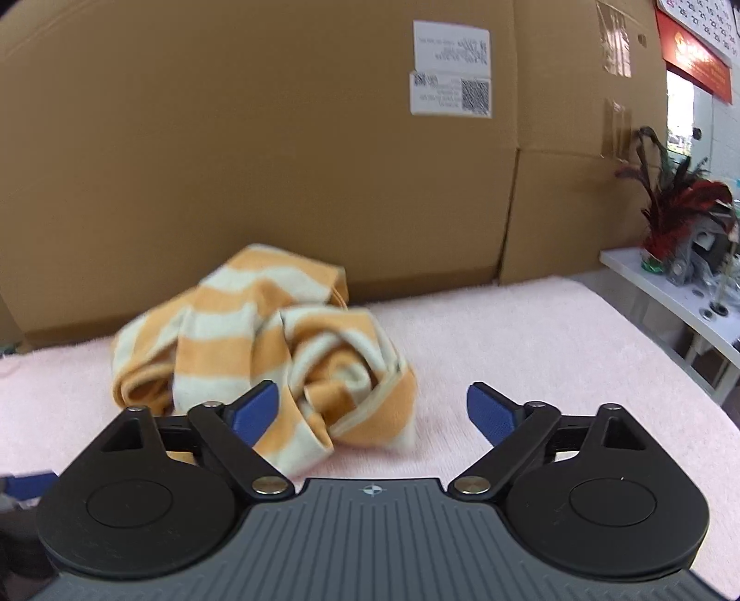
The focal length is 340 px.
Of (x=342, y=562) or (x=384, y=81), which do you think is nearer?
(x=342, y=562)

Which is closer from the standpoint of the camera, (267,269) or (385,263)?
(267,269)

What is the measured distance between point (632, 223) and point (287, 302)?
46.8 cm

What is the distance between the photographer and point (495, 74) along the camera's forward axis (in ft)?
0.824

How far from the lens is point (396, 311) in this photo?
32.2cm

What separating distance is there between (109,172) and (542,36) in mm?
447

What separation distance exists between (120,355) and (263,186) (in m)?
0.186

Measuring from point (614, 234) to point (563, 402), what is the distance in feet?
1.038

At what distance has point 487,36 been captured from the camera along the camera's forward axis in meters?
0.231

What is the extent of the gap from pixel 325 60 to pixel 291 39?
0.118 ft

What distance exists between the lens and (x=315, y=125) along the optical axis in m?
0.259

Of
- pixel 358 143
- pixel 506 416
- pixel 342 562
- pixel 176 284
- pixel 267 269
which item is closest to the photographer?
pixel 342 562

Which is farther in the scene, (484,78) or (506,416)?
(484,78)

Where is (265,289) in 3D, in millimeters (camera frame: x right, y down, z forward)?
(-71, -9, 212)

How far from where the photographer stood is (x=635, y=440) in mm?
64

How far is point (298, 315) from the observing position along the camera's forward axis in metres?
0.204

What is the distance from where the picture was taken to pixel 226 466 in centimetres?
6.0

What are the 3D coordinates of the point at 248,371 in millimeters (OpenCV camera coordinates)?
(-70, 37, 174)

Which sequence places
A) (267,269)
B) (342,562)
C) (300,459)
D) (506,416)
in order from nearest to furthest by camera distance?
1. (342,562)
2. (506,416)
3. (300,459)
4. (267,269)

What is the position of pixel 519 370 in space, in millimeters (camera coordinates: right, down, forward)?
(106, 49, 237)

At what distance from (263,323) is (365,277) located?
0.165 m

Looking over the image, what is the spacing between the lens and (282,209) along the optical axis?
0.296m

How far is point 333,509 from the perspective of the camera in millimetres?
50
